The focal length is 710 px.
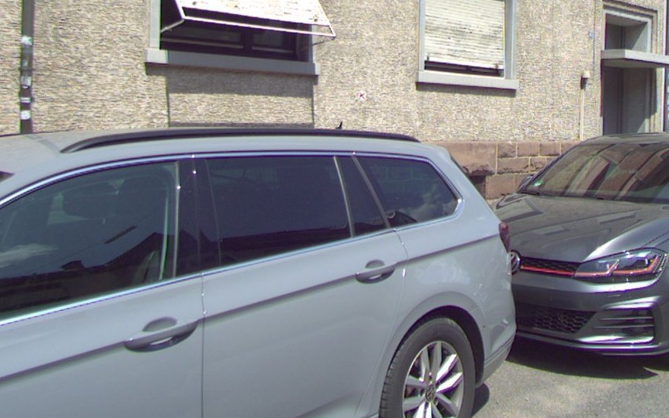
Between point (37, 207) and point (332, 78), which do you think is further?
point (332, 78)

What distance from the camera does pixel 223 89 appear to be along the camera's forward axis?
7341mm

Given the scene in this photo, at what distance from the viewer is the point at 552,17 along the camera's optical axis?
10.7m

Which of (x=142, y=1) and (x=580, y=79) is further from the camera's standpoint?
(x=580, y=79)

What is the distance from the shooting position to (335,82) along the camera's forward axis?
8240 millimetres

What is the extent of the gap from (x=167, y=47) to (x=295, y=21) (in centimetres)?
161

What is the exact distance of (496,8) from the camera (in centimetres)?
1004

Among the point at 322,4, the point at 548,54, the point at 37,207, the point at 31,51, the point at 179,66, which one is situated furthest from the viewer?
the point at 548,54

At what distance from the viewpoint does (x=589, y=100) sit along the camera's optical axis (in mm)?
11479

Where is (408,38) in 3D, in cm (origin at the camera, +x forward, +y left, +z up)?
(887, -94, 209)

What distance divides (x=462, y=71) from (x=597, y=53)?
11.2ft

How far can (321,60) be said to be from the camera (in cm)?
805

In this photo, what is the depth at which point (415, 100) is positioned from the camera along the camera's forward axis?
9.07 m

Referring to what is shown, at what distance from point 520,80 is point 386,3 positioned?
9.04 ft

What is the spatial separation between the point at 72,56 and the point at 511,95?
6.29 metres

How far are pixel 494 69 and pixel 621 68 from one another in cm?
398

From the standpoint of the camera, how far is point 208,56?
712 cm

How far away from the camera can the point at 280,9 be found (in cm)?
724

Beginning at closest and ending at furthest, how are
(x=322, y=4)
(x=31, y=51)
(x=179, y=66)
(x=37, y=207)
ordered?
(x=37, y=207)
(x=31, y=51)
(x=179, y=66)
(x=322, y=4)

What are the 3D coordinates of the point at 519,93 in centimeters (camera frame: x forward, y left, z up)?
(1033, -274, 164)

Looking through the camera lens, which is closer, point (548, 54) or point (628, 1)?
point (548, 54)

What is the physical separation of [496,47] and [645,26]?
14.3 feet

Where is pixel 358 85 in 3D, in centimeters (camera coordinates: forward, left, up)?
(846, -30, 143)
